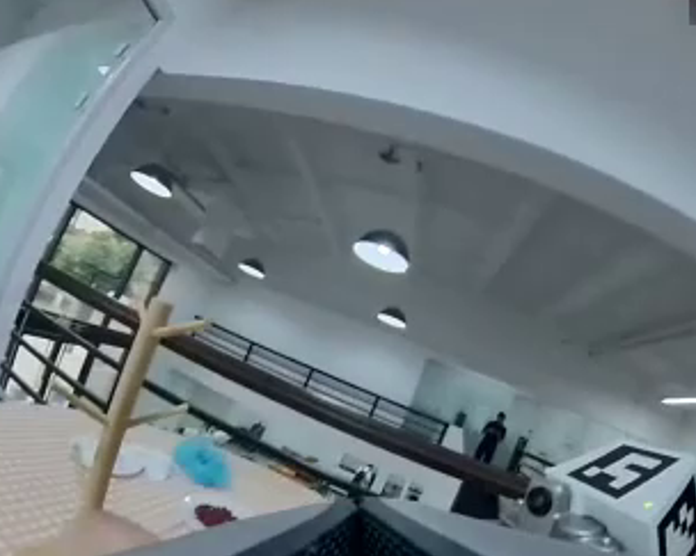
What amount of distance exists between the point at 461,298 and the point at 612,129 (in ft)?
17.503

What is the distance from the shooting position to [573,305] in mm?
4935

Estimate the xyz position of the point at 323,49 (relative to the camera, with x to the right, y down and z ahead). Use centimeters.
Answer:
(-11.8, -109.5, 153.5)

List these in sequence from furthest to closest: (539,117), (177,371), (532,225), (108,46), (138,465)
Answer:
(177,371) > (532,225) > (108,46) > (539,117) > (138,465)

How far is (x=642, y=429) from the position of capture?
16.885 ft

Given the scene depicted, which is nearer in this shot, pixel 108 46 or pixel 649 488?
pixel 649 488

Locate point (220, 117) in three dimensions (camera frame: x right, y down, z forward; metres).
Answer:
(-1.559, -2.011, 4.074)

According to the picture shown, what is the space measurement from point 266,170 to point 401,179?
6.595 feet

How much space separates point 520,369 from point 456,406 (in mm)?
1425

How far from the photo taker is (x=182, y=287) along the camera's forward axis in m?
7.334

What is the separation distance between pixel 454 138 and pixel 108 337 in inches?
262.20

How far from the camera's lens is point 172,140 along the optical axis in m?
4.611

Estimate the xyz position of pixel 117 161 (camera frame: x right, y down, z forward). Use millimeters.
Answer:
(-3071, -1648, 4182)

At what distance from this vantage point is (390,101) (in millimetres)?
1376

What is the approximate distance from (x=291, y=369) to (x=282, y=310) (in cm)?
123.1

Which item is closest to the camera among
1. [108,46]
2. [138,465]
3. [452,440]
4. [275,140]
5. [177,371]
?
[138,465]

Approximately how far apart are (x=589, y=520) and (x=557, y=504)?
21mm

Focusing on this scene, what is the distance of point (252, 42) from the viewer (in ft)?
5.367

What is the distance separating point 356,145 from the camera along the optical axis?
151.56 inches

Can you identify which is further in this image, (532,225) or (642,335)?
(642,335)

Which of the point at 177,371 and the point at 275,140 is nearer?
the point at 275,140

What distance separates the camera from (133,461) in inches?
22.08

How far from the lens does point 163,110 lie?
13.629 ft
